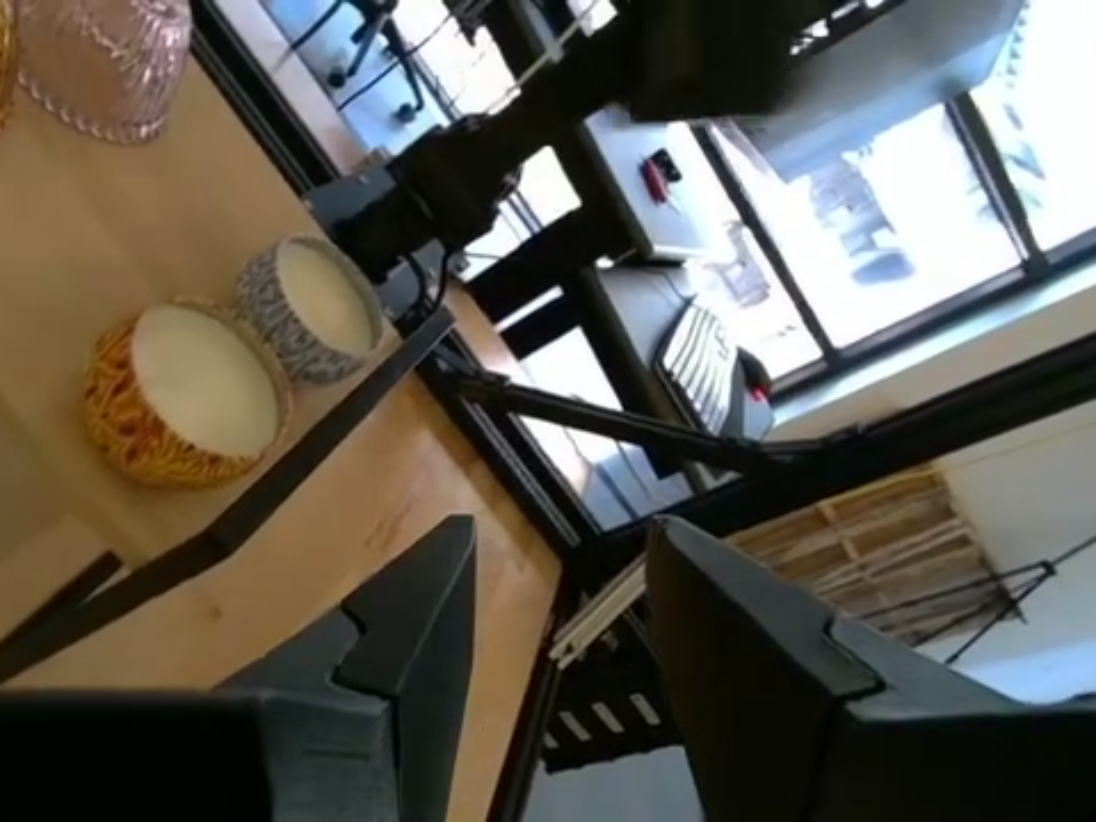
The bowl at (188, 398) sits 9 inches from the camera.
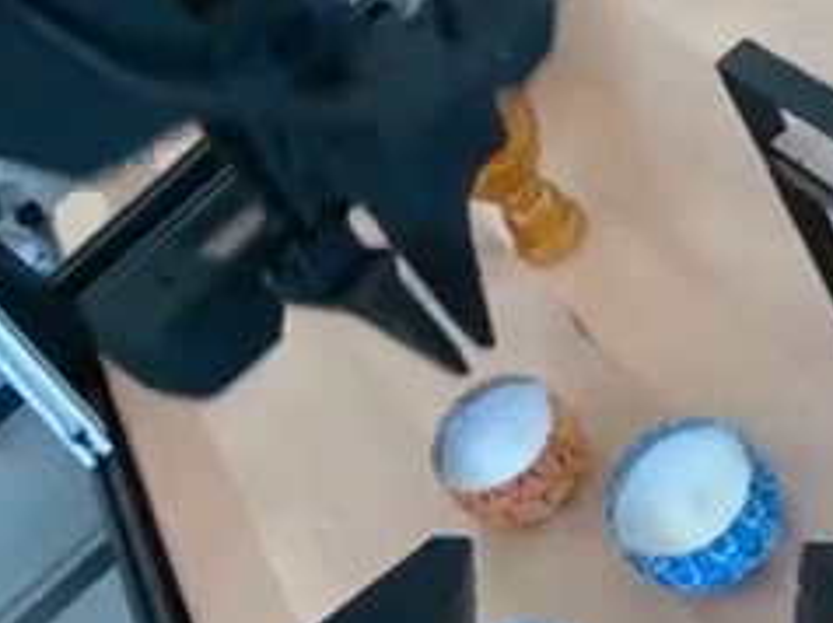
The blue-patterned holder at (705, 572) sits 16 inches from the camera.
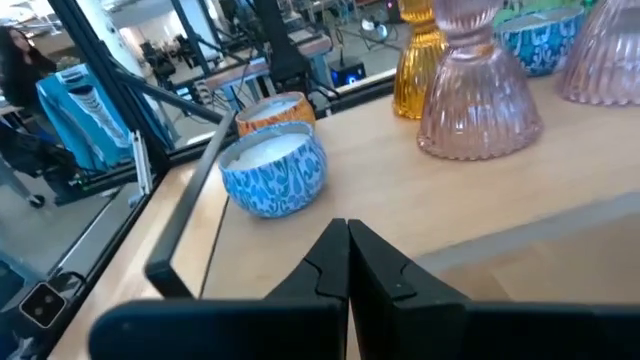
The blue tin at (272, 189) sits 7 inches from the camera.
